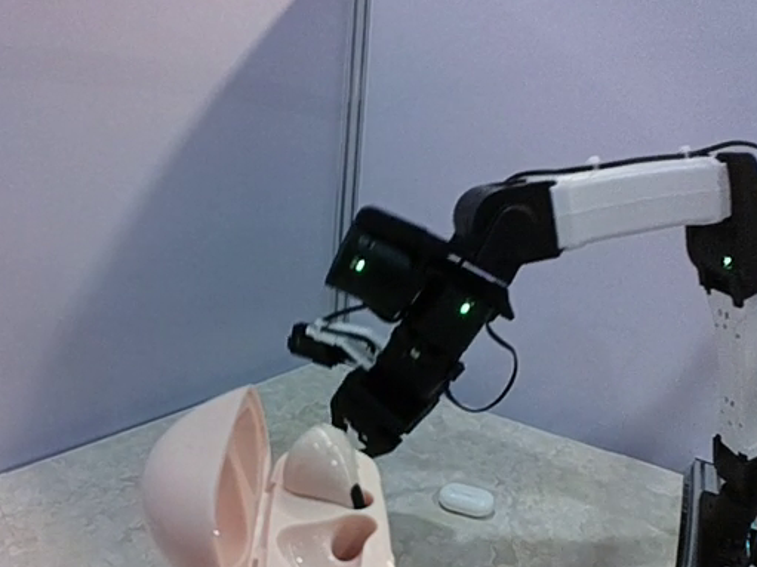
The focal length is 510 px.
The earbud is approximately 0.5 inches in width.
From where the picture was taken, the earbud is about 3.4 inches away.
